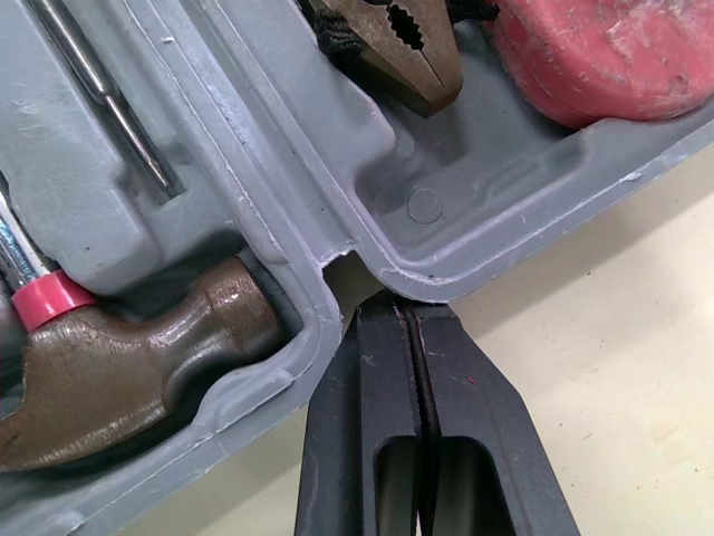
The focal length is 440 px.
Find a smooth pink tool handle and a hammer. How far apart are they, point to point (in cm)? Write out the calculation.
Smooth pink tool handle: at (52, 295), depth ≈ 8.3 cm
Hammer: at (103, 376), depth ≈ 8.2 cm
Gap in the image plane ≈ 1.9 cm
Depth gap = 8.3 − 8.2 = 0.1 cm
Total distance = √(gap in the image plane² + depth gap²) = √(1.9² + 0.1²) = 1.9 cm
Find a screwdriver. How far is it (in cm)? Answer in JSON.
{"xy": [97, 83], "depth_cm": 9.0}
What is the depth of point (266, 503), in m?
0.104
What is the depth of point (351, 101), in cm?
8.7
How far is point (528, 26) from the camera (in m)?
0.082
